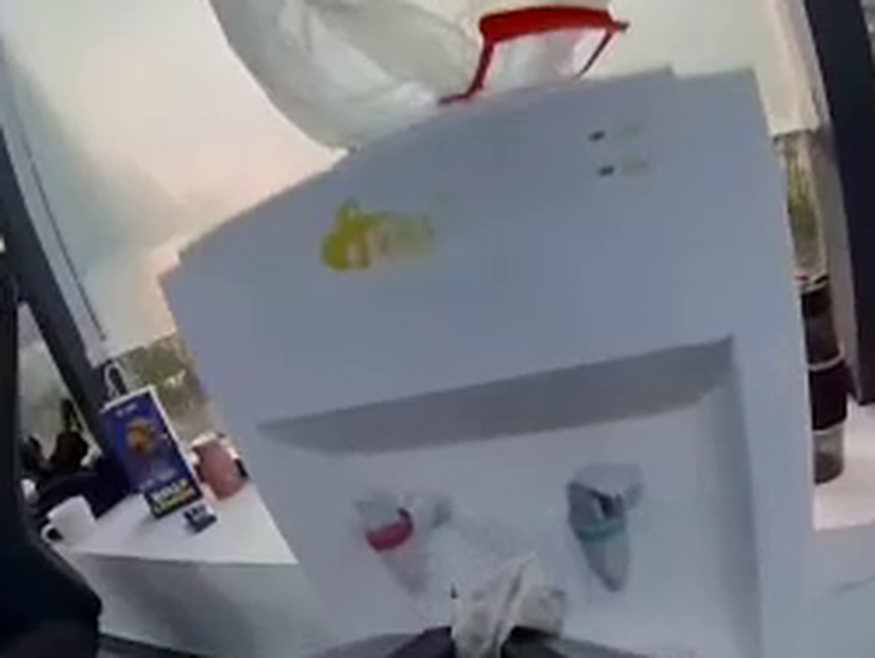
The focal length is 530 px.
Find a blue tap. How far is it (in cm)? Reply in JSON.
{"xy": [603, 516], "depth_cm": 21.9}
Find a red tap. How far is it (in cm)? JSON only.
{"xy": [390, 526], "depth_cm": 26.5}
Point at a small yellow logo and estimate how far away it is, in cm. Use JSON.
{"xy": [379, 239], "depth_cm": 20.6}
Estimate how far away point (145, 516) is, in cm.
113.5
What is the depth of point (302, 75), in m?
0.244
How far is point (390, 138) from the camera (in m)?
0.190
